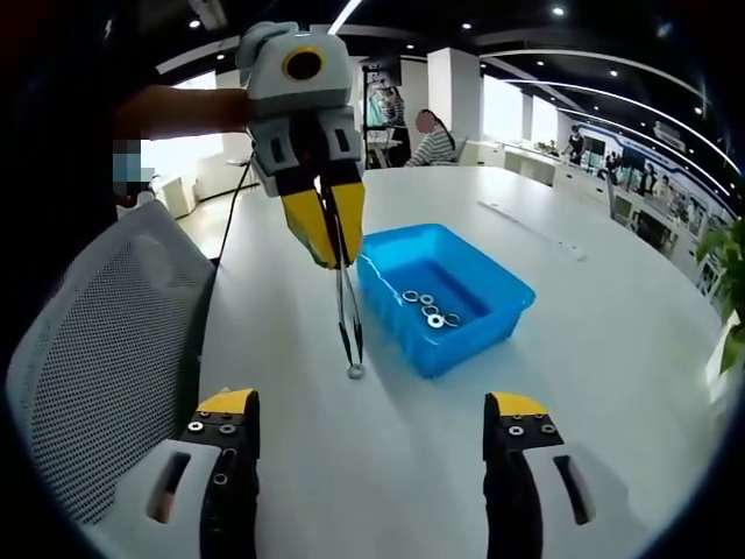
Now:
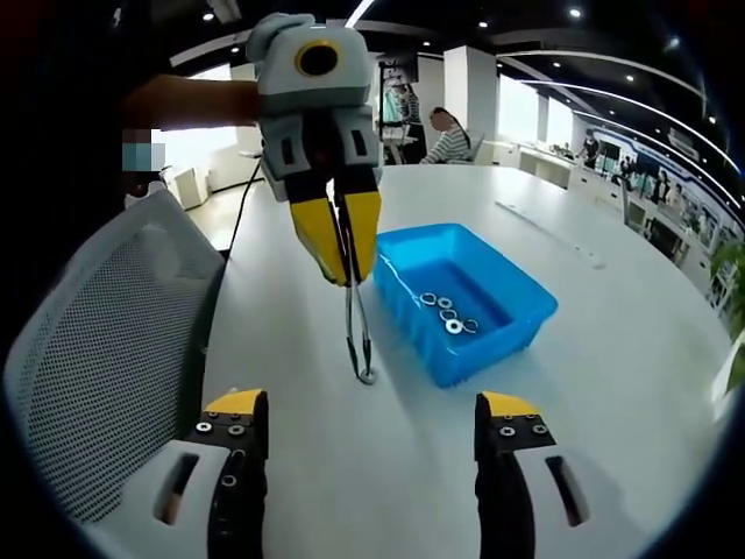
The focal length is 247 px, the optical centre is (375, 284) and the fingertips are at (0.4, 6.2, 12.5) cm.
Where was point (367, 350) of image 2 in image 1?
[358, 338]
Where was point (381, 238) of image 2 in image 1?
[364, 239]
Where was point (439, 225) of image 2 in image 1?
[421, 225]
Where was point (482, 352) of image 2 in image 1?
[463, 343]
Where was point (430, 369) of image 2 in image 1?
[413, 362]
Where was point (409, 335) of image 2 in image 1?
[392, 331]
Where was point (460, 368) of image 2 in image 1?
[442, 360]
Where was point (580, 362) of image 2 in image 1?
[563, 351]
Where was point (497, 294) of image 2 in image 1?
[477, 288]
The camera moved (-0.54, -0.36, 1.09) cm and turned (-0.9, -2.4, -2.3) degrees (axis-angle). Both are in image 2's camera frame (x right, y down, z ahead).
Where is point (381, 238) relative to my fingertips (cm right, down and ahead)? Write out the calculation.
In image 1: (364, 239)
Lens distortion: small
With the camera's turn undone = (364, 239) rotated by (0.9, 2.4, 2.3) degrees = (376, 235)
Shift in x = 376 - 381 = -5 px, too small to triangulate
Depth by eye ≈ 26.0 cm
Right of the camera ≈ 0.6 cm
Down from the camera ≈ -5.0 cm
Offset = (right, down, depth) - fingertips = (0.6, -5.0, 26.0) - (0.4, 6.2, 12.5) = (0.2, -11.2, 13.5) cm
Between the fingers? no
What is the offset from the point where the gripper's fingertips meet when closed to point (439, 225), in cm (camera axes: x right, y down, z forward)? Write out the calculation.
In image 1: (421, 225)
Lens distortion: small
With the camera's turn undone = (421, 225) rotated by (0.9, 2.4, 2.3) degrees = (434, 222)
Shift in x = 434 - 439 = -5 px, too small to triangulate
Depth by eye ≈ 28.1 cm
Right of the camera ≈ 7.6 cm
Down from the camera ≈ -7.1 cm
Offset = (right, down, depth) - fingertips = (7.6, -7.1, 28.1) - (0.4, 6.2, 12.5) = (7.2, -13.3, 15.6) cm
Between the fingers? no
